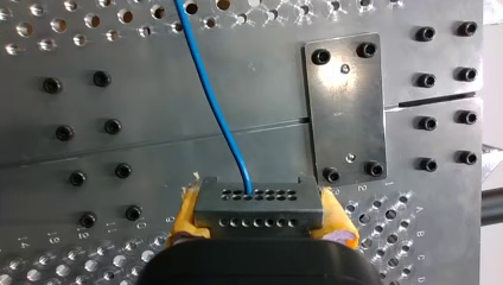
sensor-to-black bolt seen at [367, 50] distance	23.2cm
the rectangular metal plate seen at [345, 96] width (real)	4.9cm
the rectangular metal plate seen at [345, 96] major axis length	10.0cm
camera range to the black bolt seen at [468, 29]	23.9cm
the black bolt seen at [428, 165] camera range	26.1cm
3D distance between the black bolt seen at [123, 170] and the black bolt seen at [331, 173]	14.2cm
